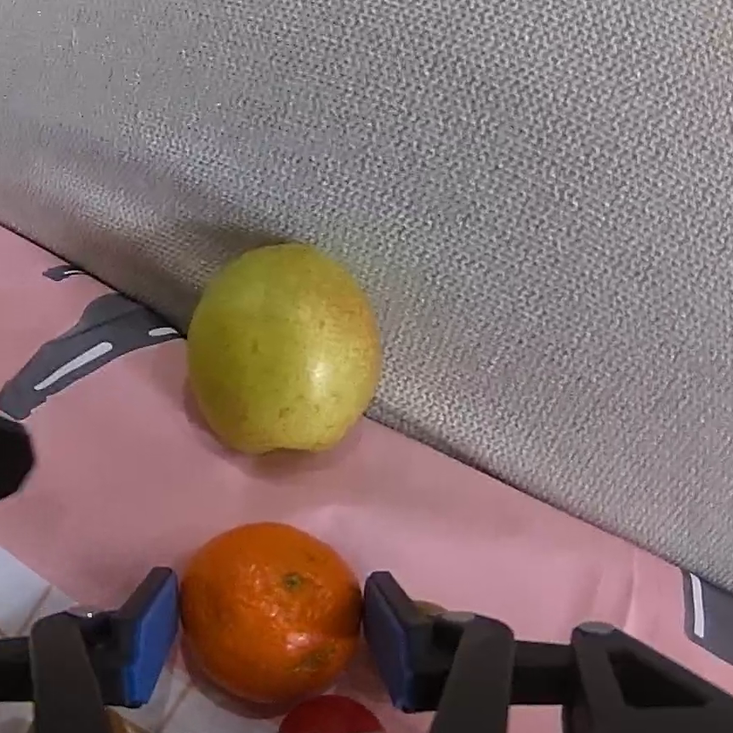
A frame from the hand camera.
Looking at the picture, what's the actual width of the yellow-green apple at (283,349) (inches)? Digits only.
2.4

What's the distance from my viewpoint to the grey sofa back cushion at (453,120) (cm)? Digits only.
17.0

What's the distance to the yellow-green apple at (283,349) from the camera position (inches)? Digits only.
7.4

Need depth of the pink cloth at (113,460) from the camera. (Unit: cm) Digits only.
19.9

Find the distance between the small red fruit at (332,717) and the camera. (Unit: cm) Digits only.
12.9

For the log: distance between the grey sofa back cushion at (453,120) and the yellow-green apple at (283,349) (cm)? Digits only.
8.8

